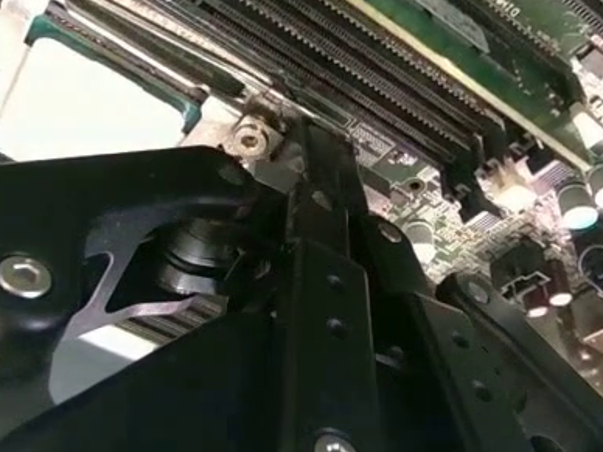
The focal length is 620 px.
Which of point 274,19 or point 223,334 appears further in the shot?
point 274,19

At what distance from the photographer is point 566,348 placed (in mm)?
185

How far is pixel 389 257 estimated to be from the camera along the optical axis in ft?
0.38

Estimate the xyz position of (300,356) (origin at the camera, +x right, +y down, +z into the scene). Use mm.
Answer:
(0, 16, 75)

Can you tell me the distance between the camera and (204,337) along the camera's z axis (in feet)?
0.26

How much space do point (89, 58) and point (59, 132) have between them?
0.03m

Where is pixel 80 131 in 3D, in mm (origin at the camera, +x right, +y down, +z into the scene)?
(-56, -24, 151)

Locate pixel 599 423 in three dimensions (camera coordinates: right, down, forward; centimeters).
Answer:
(4.4, 2.9, 9.5)

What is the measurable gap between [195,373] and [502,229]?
124 millimetres

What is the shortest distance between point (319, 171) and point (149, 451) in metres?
0.08

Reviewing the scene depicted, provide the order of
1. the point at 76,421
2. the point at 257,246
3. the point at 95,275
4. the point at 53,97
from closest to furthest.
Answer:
the point at 76,421, the point at 95,275, the point at 257,246, the point at 53,97

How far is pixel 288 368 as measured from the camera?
72mm

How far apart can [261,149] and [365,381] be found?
3.44 inches

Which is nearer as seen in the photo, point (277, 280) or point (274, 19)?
point (277, 280)

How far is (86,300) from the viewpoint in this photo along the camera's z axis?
9.3cm

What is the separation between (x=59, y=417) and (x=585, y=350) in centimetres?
16.3

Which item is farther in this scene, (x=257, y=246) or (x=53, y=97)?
(x=53, y=97)

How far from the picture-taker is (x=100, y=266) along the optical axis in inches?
3.70

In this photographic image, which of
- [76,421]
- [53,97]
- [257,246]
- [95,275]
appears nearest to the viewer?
[76,421]

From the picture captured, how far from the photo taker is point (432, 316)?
95 mm

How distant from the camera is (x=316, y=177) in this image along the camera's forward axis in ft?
0.43

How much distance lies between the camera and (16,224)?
0.08 meters

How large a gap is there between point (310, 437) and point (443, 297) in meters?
0.06
